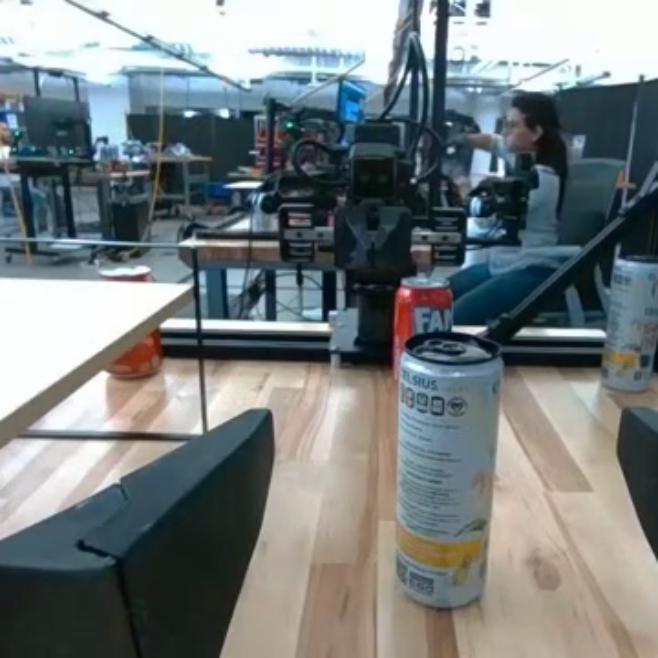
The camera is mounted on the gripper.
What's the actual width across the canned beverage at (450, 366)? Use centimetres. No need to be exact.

6 centimeters

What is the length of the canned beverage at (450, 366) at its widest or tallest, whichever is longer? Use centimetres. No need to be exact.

16 centimeters

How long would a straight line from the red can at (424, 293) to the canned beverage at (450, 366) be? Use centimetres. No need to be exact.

35 centimeters

